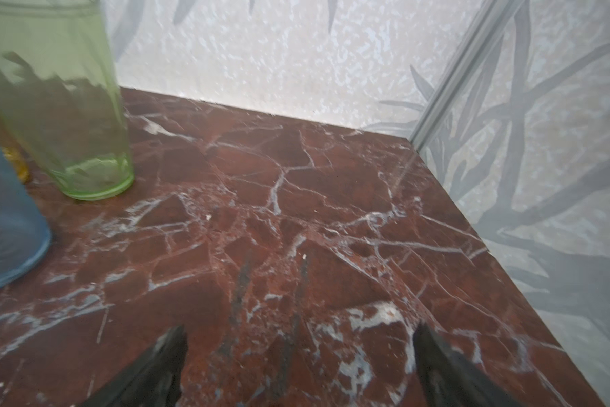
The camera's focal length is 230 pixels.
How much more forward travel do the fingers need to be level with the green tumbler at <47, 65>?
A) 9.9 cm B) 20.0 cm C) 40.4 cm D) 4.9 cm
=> A)
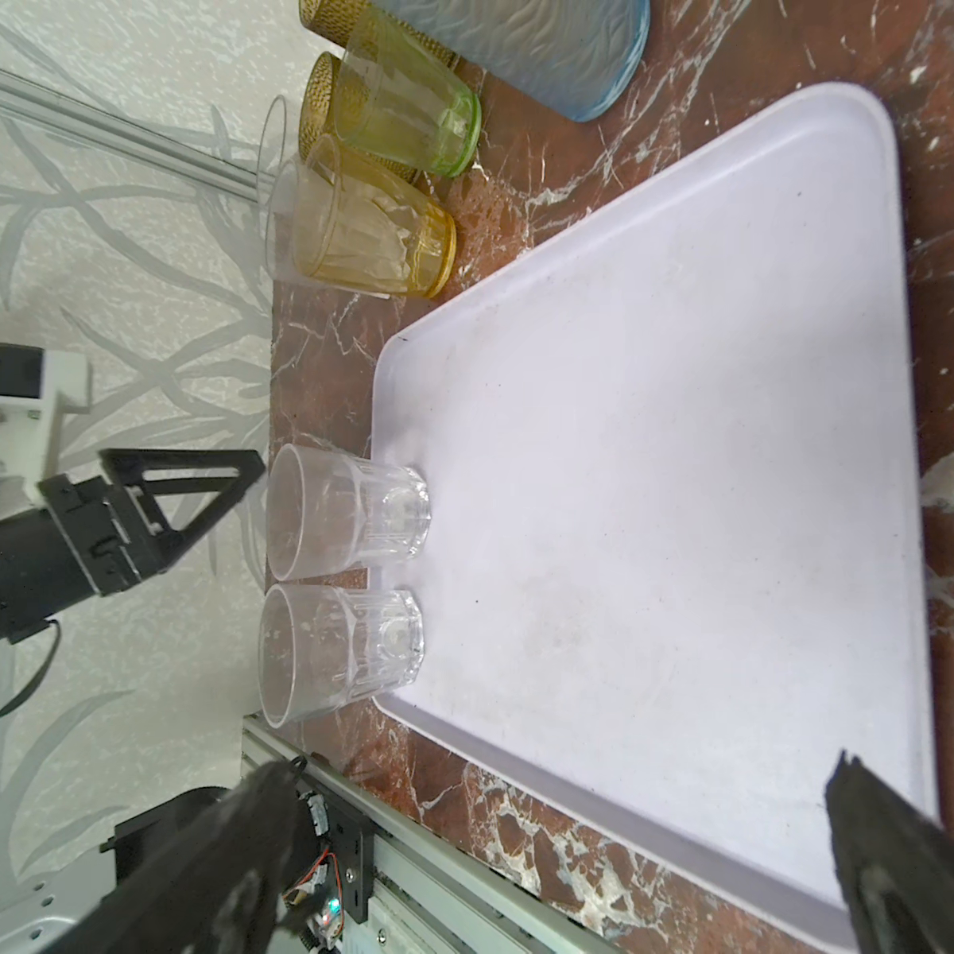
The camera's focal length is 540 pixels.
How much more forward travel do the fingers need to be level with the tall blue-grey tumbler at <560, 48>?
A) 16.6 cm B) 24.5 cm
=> B)
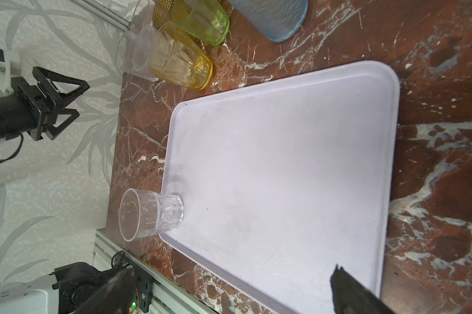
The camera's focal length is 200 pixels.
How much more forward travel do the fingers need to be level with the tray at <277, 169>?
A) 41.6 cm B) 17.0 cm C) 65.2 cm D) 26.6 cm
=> B)
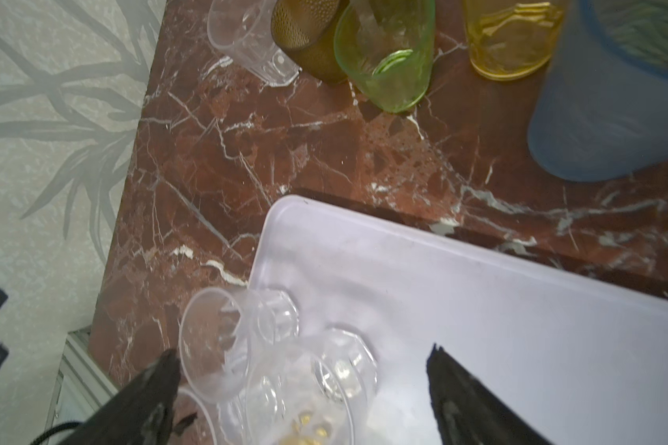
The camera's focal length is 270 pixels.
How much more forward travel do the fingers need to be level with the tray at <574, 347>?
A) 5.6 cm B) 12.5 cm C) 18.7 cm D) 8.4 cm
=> A)
